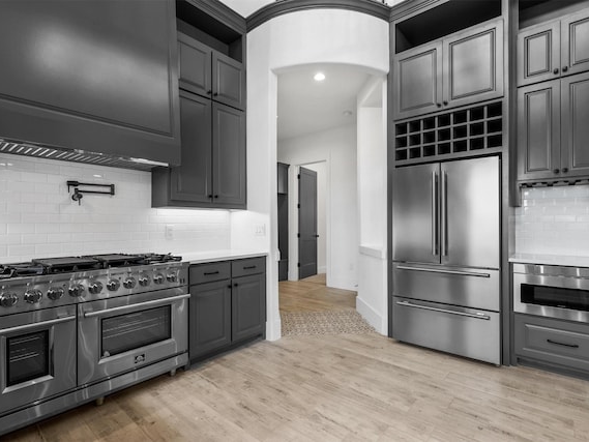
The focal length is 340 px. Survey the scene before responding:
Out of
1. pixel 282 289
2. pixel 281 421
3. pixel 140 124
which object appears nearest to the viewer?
pixel 281 421

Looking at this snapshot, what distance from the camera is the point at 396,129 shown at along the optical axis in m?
3.51

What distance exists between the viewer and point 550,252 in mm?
3162

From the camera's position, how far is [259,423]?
204 cm

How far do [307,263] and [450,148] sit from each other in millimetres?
4482

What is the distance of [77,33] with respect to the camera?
218 cm

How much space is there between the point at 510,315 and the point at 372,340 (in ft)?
4.18

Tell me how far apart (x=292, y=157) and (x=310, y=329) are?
4017 mm

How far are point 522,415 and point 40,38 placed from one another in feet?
12.4

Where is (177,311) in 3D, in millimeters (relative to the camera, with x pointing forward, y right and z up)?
(2627, -916, -705)

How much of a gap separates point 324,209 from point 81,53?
22.4 feet

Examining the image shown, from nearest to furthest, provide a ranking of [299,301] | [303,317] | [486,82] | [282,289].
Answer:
[486,82] < [303,317] < [299,301] < [282,289]

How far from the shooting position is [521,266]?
282 centimetres

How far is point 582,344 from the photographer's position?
2592 mm

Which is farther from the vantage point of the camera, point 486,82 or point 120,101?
point 486,82

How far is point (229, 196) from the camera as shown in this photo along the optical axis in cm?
343

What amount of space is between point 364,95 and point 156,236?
3.07m

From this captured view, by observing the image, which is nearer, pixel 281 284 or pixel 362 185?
pixel 362 185

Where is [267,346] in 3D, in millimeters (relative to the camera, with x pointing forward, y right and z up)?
(3303, -265, -1230)

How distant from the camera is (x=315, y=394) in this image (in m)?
2.38

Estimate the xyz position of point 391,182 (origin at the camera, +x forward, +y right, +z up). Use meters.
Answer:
(3.46, 1.00, 0.39)

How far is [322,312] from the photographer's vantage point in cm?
452

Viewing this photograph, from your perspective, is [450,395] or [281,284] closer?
[450,395]
